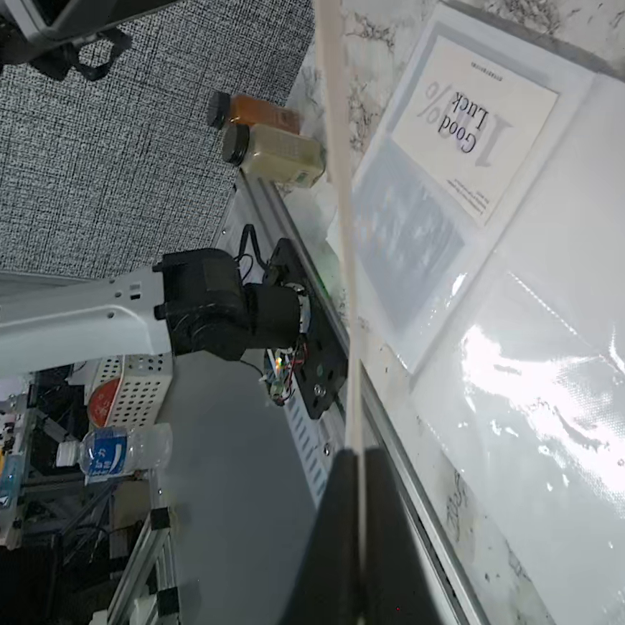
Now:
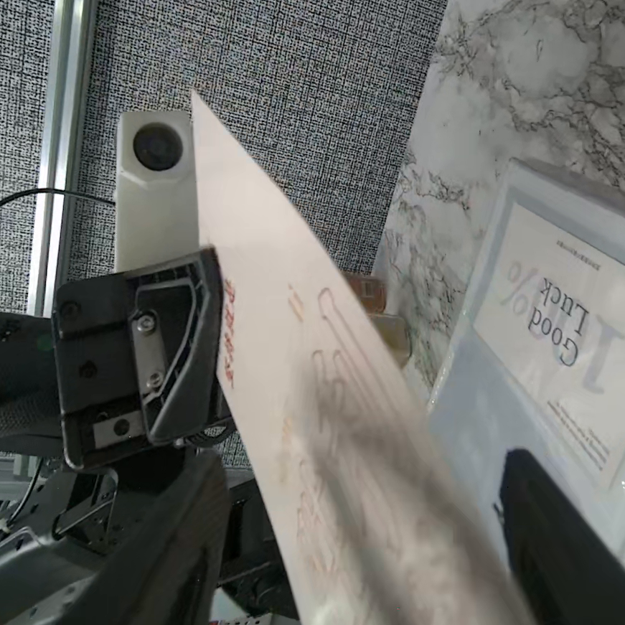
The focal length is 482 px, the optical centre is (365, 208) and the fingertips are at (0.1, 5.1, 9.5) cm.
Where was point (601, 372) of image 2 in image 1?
[491, 153]
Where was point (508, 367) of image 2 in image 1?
[417, 162]
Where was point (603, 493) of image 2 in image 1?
[480, 229]
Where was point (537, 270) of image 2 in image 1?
[451, 86]
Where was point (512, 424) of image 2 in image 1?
[415, 201]
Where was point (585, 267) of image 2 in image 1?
[490, 80]
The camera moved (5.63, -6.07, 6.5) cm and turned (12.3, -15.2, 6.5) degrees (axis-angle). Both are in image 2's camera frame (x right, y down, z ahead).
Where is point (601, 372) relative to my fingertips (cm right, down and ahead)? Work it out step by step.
In image 1: (491, 153)
Lens distortion: small, but non-square pixels can throw off triangulation
Depth ≈ 24.9 cm
Right of the camera ≈ 12.2 cm
Down from the camera ≈ 7.9 cm
Offset = (right, down, depth) - fingertips = (12.2, 7.9, 24.9) - (0.1, 5.1, 9.5) = (12.1, 2.8, 15.4) cm
Between the fingers? no
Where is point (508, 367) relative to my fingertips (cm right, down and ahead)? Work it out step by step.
In image 1: (417, 162)
Lens distortion: small, but non-square pixels can throw off triangulation
Depth ≈ 32.6 cm
Right of the camera ≈ 9.7 cm
Down from the camera ≈ 10.1 cm
Offset = (right, down, depth) - fingertips = (9.7, 10.1, 32.6) - (0.1, 5.1, 9.5) = (9.6, 5.0, 23.1) cm
Between the fingers? no
